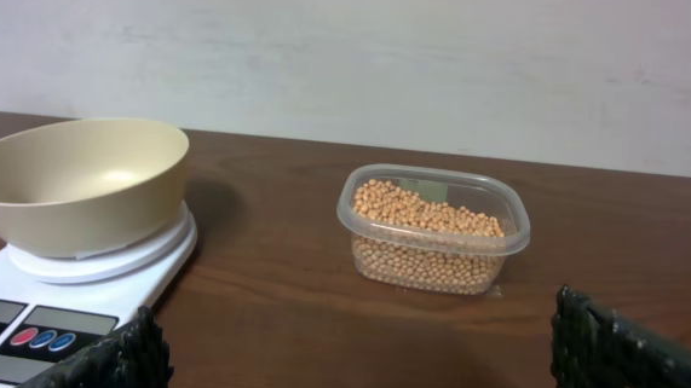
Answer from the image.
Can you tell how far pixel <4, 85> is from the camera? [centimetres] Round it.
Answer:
Approximately 66 cm.
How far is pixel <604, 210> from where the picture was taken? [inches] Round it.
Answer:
That's 19 in.
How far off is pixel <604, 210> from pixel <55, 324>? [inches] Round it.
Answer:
They're about 22 in apart.
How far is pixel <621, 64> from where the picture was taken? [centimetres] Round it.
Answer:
Close to 51 cm.
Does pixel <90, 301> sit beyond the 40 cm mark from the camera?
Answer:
No
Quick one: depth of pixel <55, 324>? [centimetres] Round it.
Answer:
That's 27 cm.
